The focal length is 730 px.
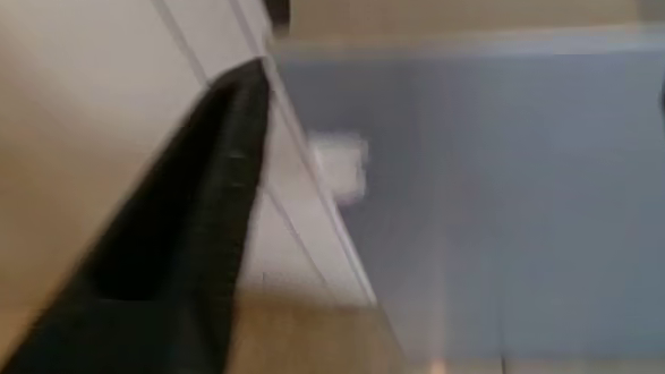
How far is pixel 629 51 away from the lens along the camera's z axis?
1.360 ft

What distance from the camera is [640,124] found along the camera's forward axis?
1.600 feet

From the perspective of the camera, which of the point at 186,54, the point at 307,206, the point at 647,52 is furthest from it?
the point at 307,206

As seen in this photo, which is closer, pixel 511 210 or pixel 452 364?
pixel 511 210

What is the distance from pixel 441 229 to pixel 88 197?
1.277 ft

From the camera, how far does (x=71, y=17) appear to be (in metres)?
0.542

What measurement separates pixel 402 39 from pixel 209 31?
0.189 m

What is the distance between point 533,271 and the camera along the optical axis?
0.750 m

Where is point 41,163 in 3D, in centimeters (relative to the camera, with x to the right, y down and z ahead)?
(-28.1, -2.6, 75.4)

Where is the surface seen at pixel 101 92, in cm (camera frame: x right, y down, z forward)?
(-19.0, -8.1, 63.1)

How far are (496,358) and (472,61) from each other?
740 millimetres

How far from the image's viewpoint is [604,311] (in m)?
0.865

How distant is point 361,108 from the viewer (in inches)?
19.05

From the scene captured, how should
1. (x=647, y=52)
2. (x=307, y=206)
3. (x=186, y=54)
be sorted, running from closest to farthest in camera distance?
(x=647, y=52) → (x=186, y=54) → (x=307, y=206)

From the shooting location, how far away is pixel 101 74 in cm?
60.9

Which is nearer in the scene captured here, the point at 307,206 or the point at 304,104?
the point at 304,104

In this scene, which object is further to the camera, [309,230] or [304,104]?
[309,230]

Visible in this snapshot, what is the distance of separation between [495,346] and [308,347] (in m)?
0.288

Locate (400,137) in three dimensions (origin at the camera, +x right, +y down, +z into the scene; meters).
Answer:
(0.048, -0.036, 0.517)

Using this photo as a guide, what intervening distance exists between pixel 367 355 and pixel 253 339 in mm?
175

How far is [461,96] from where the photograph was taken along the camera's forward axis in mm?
467

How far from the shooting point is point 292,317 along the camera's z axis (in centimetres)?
117.6

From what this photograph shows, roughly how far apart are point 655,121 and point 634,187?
0.104m
